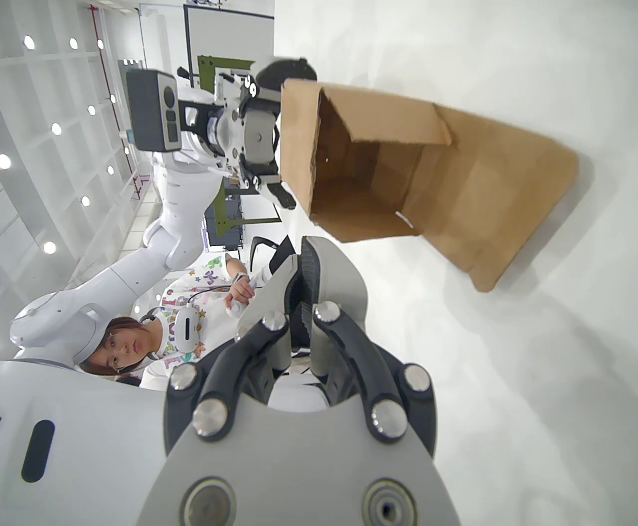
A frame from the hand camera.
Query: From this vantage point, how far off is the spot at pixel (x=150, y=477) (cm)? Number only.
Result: 29.2
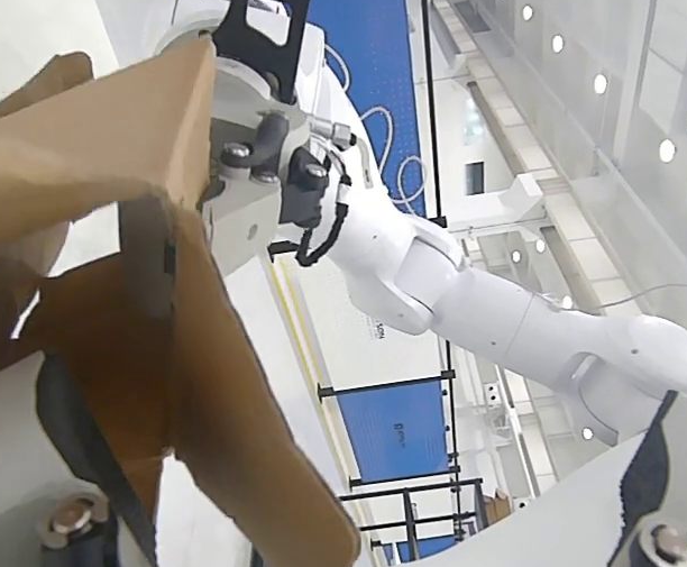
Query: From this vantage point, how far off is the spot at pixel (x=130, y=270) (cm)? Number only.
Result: 15.2
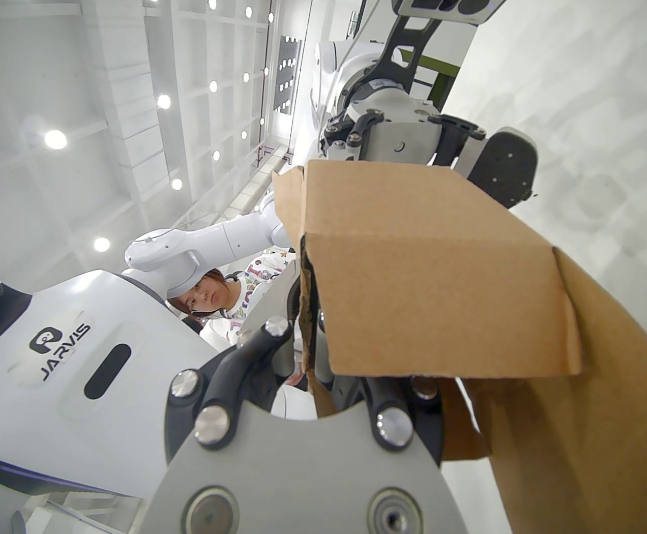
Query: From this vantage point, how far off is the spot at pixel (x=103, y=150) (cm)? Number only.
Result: 340.3
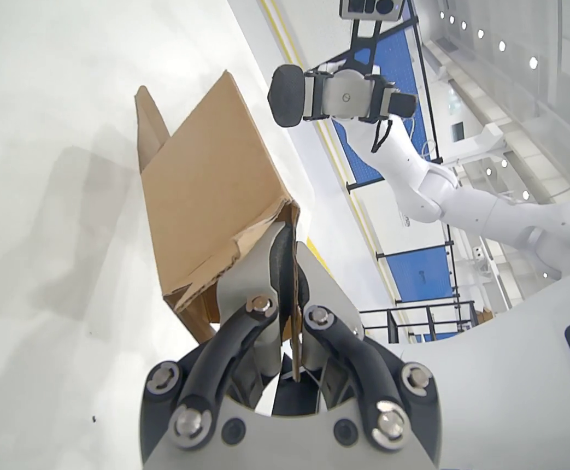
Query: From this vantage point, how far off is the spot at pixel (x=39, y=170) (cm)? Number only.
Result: 19.2
